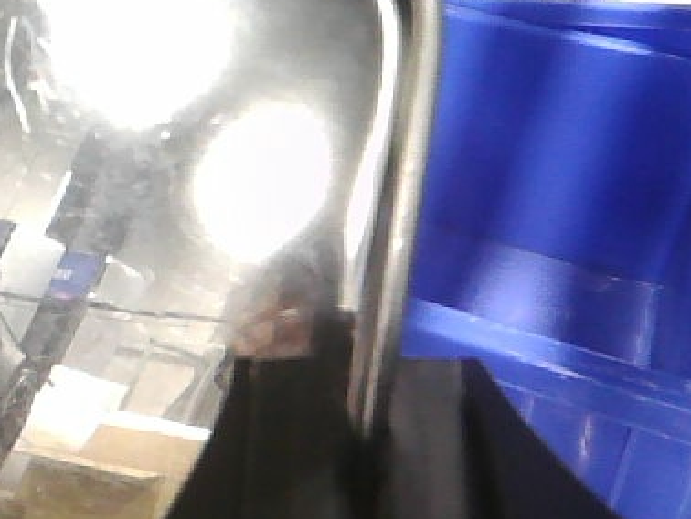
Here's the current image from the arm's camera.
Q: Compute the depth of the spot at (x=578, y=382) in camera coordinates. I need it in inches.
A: 12.9 inches
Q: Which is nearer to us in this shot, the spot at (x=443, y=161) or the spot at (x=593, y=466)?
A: the spot at (x=593, y=466)
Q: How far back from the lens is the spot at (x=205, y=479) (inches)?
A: 3.9 inches
